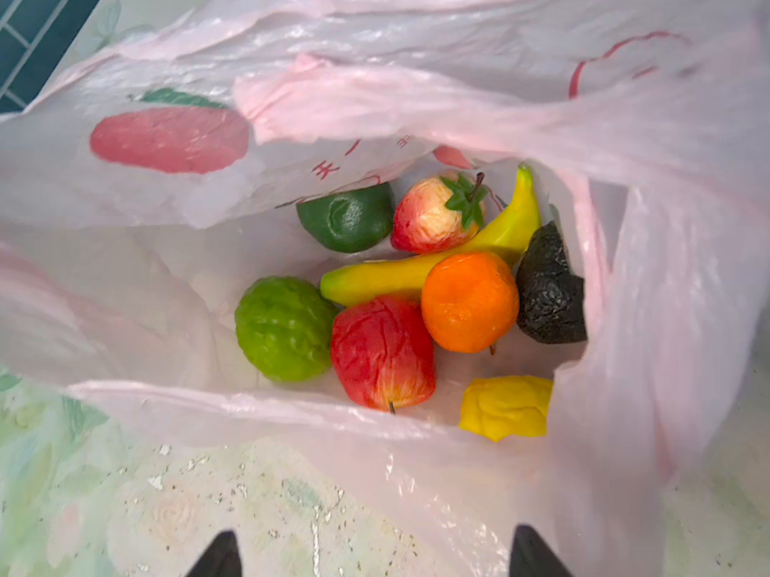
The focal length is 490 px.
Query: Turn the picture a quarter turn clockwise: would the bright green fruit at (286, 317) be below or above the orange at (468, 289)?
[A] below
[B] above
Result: B
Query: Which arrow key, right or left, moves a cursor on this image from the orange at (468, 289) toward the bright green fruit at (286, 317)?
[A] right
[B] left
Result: B
